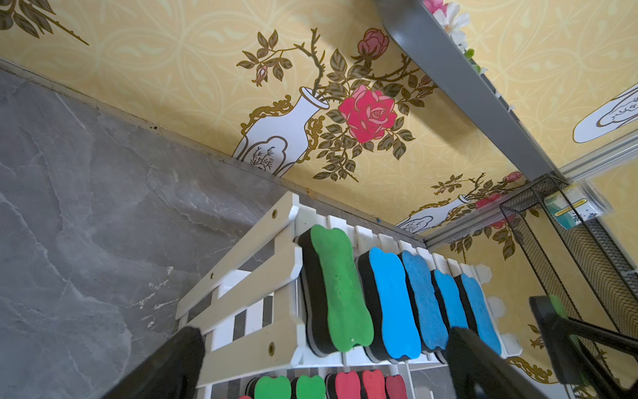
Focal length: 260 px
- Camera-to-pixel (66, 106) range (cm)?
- 39.4 centimeters
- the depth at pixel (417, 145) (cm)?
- 58.6 centimeters
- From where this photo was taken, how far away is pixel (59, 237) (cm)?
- 32.2 centimeters
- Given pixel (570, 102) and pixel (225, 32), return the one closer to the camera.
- pixel (225, 32)
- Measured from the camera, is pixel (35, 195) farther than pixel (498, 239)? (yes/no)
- no
